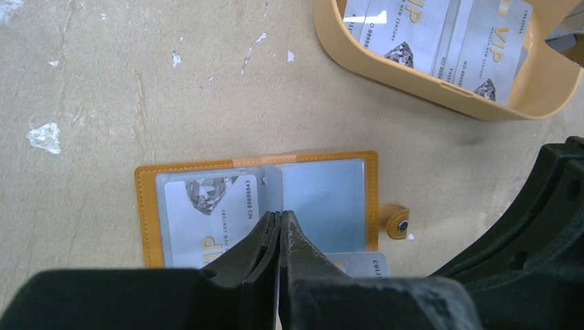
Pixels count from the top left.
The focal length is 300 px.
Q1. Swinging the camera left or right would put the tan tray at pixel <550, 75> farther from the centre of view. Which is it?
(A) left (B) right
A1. A

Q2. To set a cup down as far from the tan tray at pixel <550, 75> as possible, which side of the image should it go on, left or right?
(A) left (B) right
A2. A

